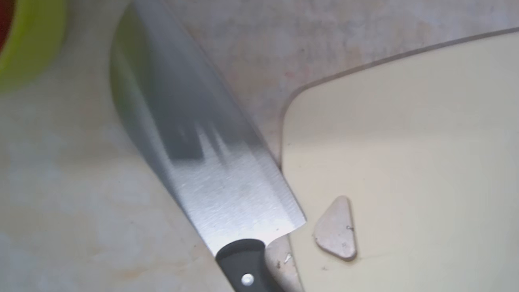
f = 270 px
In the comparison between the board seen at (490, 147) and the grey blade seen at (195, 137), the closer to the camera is the grey blade.
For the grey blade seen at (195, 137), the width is 6.2 cm.
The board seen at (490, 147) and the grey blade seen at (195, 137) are 19.4 cm apart.
